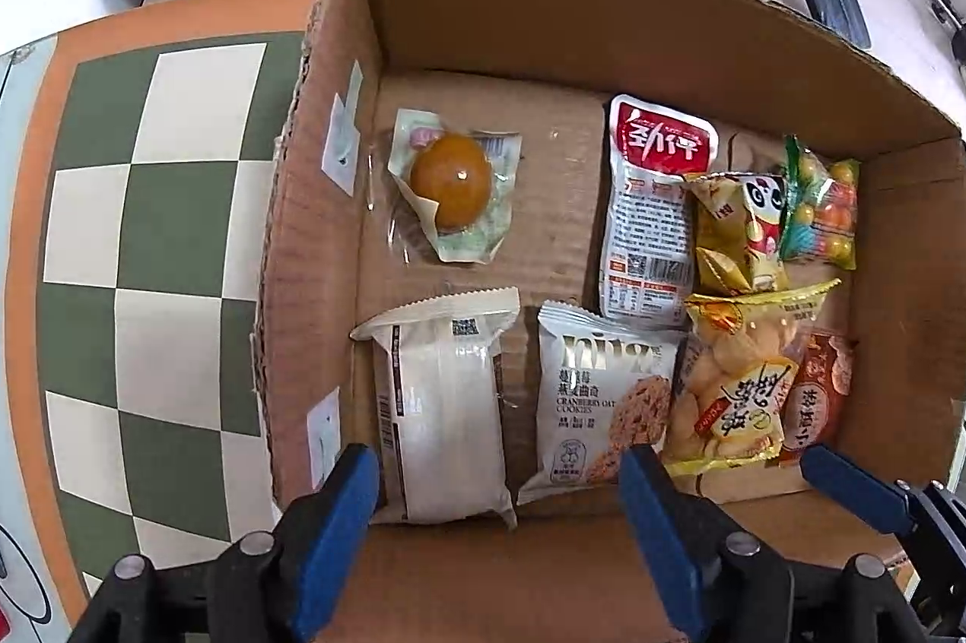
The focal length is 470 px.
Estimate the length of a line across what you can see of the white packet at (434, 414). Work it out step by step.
Physical span ≈ 10.4 cm
Edges: (432, 524), (438, 297)
Apparent span = √((438 - 432)² + (524 - 297)²) = 227 px
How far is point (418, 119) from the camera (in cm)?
20.4
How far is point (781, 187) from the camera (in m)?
0.200
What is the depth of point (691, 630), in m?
0.064
